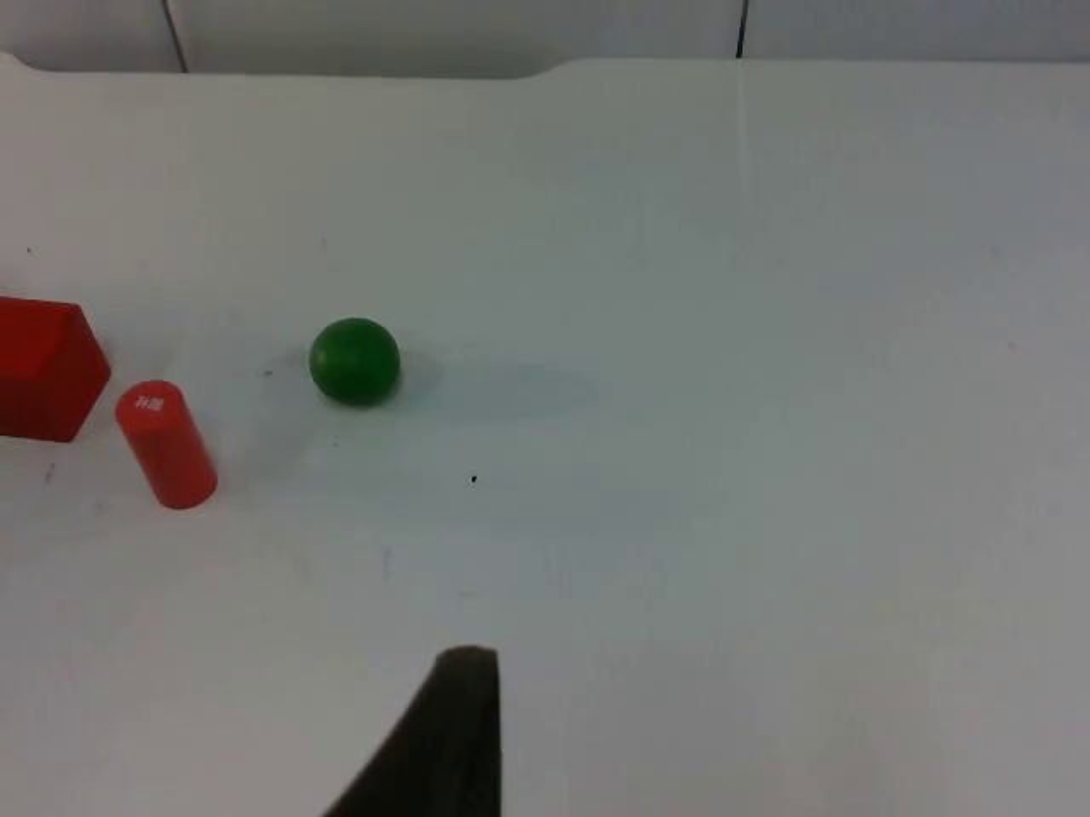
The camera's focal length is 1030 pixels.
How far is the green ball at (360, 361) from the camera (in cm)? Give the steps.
Physical span ≈ 4.3 cm
Edge pixels: (309, 361), (399, 361)
Span in pixels = 399 − 309 = 90 px
Depth = focal length × physical span ÷ span in pixels = 1030 × 4.3 ÷ 90 = 49.2 cm
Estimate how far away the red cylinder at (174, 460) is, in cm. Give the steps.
Physical span ≈ 6.3 cm
Edge pixels: (139, 383), (194, 504)
Span in pixels = √((194 − 139)² + (504 − 383)²) = 133 px
Depth = focal length × physical span ÷ span in pixels = 1030 × 6.3 ÷ 133 = 48.8 cm
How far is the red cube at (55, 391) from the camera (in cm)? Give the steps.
Physical span ≈ 6.6 cm
Edge pixels: (55, 303), (55, 439)
Span in pixels = 439 − 303 = 136 px
Depth = focal length × physical span ÷ span in pixels = 1030 × 6.6 ÷ 136 = 50.0 cm
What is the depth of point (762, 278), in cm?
57.9
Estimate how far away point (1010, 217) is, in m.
0.609
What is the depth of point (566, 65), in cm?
72.5
